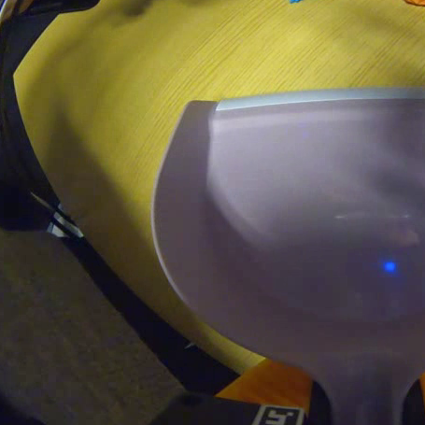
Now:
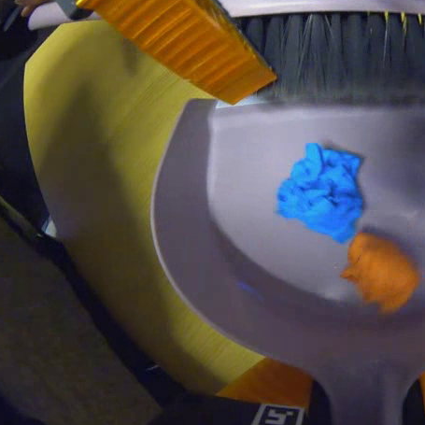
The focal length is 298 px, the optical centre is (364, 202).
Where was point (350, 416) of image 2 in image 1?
on the gripper
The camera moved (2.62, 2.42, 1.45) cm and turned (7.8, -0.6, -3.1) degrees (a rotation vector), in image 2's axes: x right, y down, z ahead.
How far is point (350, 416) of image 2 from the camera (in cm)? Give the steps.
Match in image 1: it moves with the camera, so can't triangulate
Depth ≈ 7.0 cm
